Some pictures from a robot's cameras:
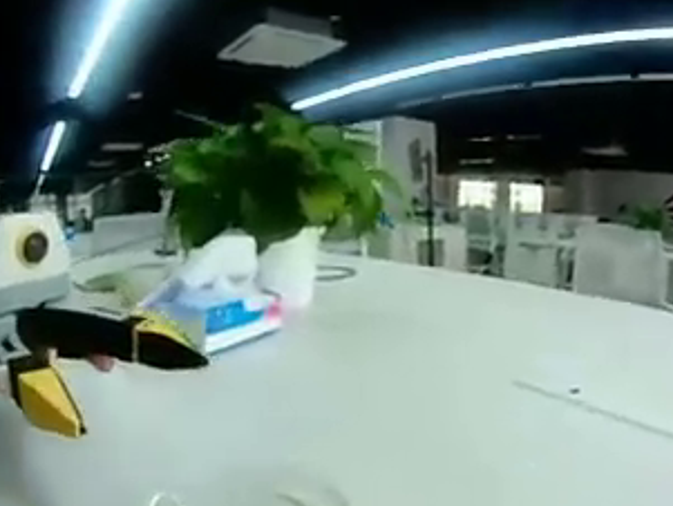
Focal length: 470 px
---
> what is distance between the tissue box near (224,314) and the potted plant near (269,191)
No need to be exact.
About 0.20 m
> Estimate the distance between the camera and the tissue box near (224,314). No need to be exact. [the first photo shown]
About 0.51 m
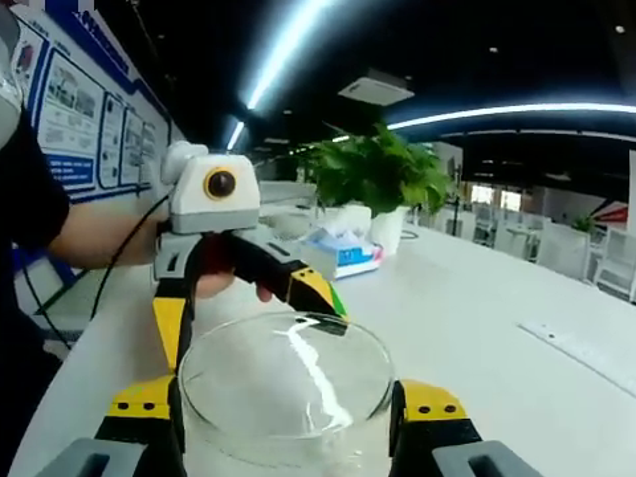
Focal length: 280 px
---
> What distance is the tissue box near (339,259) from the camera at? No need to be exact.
About 0.47 m
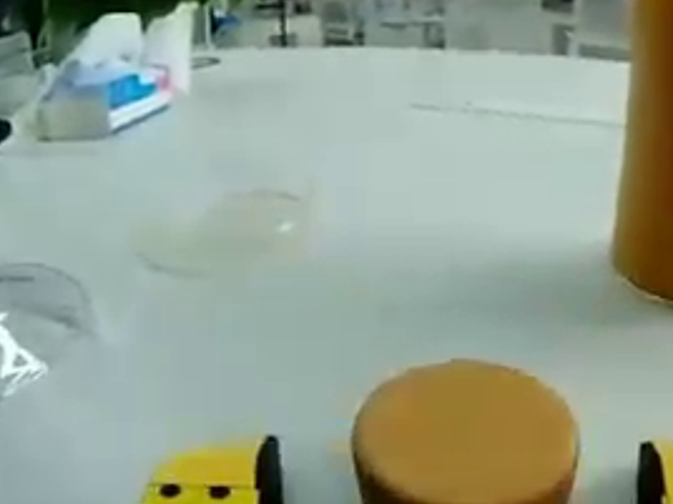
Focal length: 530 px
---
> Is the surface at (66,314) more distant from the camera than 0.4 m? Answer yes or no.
No
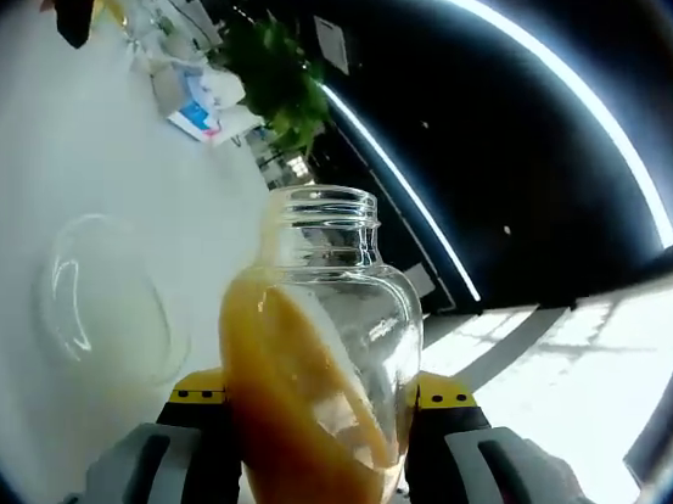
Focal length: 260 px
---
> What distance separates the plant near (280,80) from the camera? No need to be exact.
About 0.43 m
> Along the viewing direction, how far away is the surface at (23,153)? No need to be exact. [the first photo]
About 5.14 m
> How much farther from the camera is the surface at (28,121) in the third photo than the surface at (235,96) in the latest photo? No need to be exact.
0.14 m
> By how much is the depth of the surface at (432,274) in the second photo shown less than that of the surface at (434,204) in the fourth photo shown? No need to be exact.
3.27 m
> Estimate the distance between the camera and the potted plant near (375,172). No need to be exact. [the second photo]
About 0.59 m
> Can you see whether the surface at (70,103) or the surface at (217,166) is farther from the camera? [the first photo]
The surface at (70,103)
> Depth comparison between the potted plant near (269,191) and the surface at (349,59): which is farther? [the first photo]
The surface at (349,59)
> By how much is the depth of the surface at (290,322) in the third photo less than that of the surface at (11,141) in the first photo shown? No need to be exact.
4.93 m
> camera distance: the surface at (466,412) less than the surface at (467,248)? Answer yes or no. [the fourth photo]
Yes
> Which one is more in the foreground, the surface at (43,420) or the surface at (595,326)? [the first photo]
The surface at (43,420)
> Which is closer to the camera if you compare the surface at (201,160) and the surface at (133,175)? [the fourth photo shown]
The surface at (133,175)
